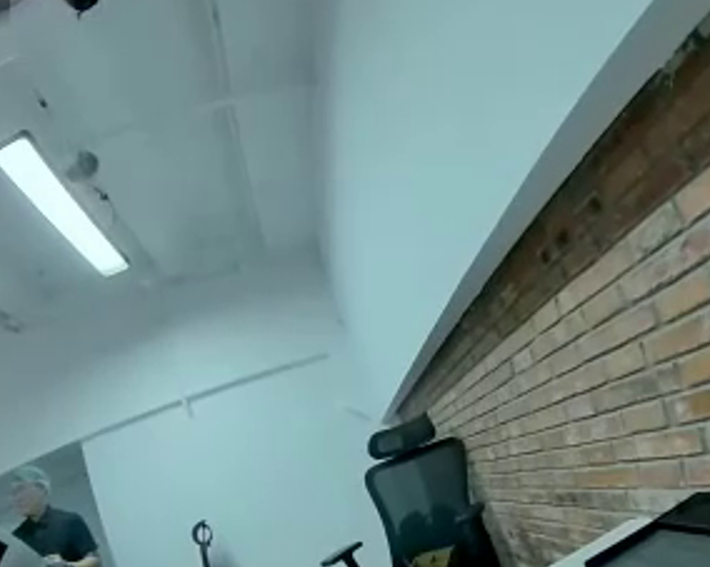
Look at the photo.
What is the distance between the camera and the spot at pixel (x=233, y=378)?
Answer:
Approx. 3067 millimeters.
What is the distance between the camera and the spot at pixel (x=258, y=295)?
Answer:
Approx. 3424 millimeters.
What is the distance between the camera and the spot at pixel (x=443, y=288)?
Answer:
Approx. 1063 millimeters.
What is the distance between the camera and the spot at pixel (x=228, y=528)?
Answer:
Approx. 2481 millimeters.
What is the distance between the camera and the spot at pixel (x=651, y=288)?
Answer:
Approx. 521 millimeters.
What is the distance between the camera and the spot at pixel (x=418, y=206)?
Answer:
Approx. 1138 millimeters.
